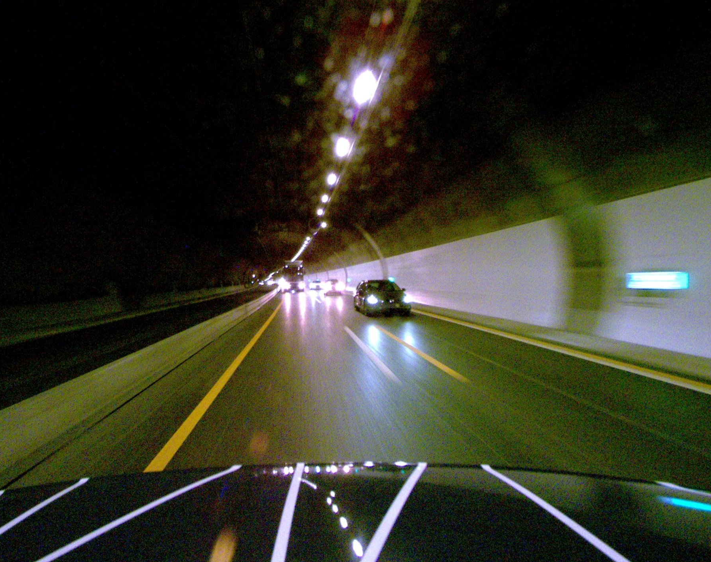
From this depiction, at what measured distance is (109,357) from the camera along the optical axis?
7578 mm

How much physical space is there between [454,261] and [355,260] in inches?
959

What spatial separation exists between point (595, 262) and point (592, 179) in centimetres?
199

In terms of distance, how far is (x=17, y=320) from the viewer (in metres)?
10.6

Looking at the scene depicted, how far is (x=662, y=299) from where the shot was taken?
788 cm

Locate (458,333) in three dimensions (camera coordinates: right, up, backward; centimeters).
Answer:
(277, -147, -1067)

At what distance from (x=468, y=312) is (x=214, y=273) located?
33396 mm

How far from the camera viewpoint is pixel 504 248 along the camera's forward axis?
42.9 feet

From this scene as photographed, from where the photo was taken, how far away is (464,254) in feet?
52.3

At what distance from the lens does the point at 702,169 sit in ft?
22.4

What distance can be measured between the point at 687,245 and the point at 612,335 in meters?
2.30

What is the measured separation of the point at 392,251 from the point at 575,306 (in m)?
16.5

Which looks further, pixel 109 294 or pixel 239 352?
pixel 109 294

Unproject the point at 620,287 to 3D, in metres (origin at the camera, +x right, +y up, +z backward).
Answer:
(5.64, -0.14, -8.86)

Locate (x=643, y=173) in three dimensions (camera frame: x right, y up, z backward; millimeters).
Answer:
(5288, 2003, -7699)

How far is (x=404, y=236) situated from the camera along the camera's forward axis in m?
22.1

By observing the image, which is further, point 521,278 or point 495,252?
point 495,252

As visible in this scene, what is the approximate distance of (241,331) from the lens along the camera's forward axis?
37.6ft

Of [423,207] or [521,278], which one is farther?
[423,207]

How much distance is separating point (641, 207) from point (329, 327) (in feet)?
27.0

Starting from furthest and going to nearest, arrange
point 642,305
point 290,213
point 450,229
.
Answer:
1. point 290,213
2. point 450,229
3. point 642,305

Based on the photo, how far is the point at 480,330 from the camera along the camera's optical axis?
36.9 ft

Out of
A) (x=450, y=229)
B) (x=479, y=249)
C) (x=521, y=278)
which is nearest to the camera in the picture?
(x=521, y=278)
